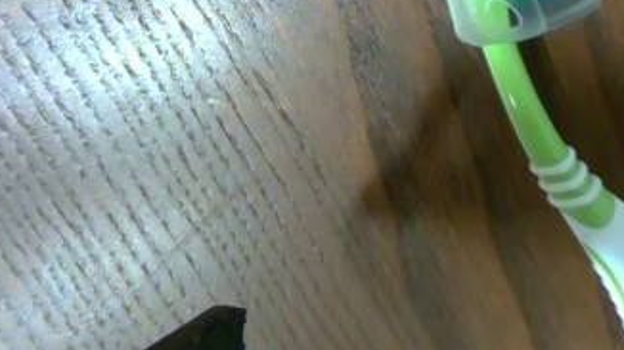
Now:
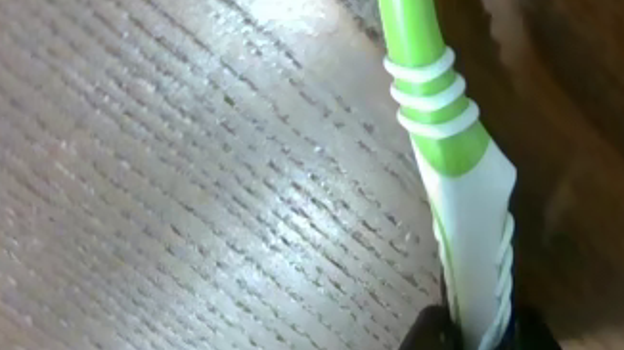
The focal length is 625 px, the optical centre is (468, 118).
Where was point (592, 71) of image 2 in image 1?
[516, 247]
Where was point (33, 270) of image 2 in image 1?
[15, 274]
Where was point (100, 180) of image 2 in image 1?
[125, 220]
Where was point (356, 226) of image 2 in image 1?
[317, 306]
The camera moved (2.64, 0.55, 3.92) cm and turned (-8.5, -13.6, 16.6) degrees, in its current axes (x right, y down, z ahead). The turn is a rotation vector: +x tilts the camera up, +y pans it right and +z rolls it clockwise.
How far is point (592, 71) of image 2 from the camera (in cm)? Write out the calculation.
Same point in image 1: (516, 247)
Lens distortion: small
Corrected for the turn = (516, 247) rotated by (8.5, 13.6, -16.6) degrees = (690, 116)
Disparity in x = 690 - 592 = 98 px
Pixels from centre = 690 - 468 = 222 px
Depth = (focal length * move right - pixels from centre * move ahead) / disparity = (625 * 2.64 - 222 * 3.92) / 98 = (1650 - 870.24) / 98 = 779.76 / 98 = 8.0 cm
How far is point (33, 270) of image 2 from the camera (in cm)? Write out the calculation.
Same point in image 1: (15, 274)
Lens distortion: too large to triangulate
Estimated depth ≈ 10.8 cm
